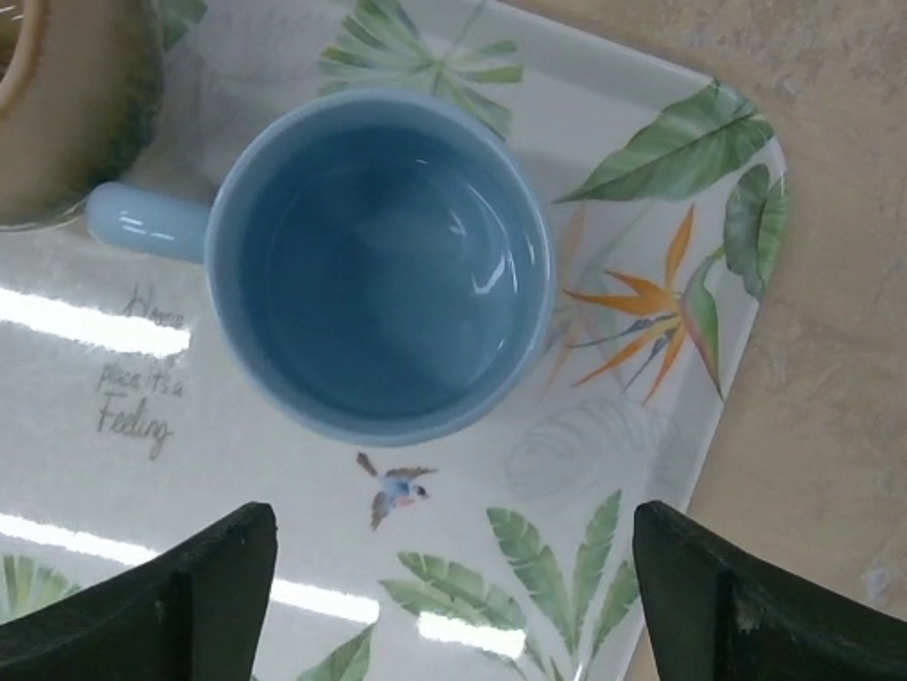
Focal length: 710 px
Question: How wide is the blue cup at [372, 241], for grasping purposes in centimeters?
Answer: 8.9cm

Question: Depth reading at the leaf-print tray in centimeters?
Answer: 26.8cm

Question: From the leaf-print tray at [70, 417], how far is the tan cup at [13, 103] in centimeters?
Answer: 13.0cm

Question: How far does the tan cup at [13, 103] lie from the point of view of this shot in centimeters?
Answer: 16.8cm

Question: Where along the depth axis is the blue cup at [372, 241], counting from the camera in centimeters?
Answer: 25.6cm

